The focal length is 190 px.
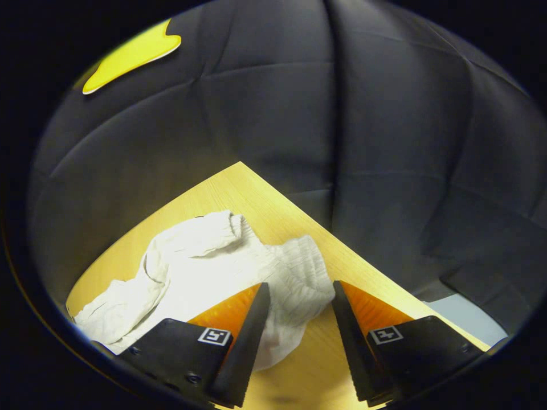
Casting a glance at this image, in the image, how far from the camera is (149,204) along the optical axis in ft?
1.14

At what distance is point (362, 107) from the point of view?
0.27 m

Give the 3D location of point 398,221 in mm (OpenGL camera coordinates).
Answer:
(307, -46, -371)

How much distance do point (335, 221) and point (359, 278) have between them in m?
0.30

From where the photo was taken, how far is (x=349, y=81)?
24.5cm

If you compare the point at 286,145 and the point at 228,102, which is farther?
the point at 286,145

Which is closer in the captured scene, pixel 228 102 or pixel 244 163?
pixel 228 102

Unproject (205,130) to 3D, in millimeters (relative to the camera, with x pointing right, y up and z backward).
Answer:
(-138, 165, -315)

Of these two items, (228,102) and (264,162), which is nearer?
(228,102)

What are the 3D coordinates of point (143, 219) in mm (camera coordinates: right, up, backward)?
(-320, -36, -360)

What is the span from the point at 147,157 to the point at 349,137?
40.5 centimetres

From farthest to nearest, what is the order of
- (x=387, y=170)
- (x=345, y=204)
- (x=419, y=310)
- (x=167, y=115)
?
(x=345, y=204) > (x=387, y=170) > (x=167, y=115) > (x=419, y=310)

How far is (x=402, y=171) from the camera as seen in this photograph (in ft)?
1.05

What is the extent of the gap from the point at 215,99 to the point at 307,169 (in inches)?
12.18

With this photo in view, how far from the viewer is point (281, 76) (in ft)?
0.91

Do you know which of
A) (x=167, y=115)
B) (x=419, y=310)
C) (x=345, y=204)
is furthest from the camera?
(x=345, y=204)

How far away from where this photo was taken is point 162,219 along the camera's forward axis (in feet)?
1.17

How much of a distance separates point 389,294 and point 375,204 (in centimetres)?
28.8

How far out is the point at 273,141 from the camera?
1.389 ft

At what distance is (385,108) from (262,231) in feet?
1.14

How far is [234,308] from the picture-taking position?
0.303 ft

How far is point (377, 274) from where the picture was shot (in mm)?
183

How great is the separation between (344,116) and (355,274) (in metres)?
0.32
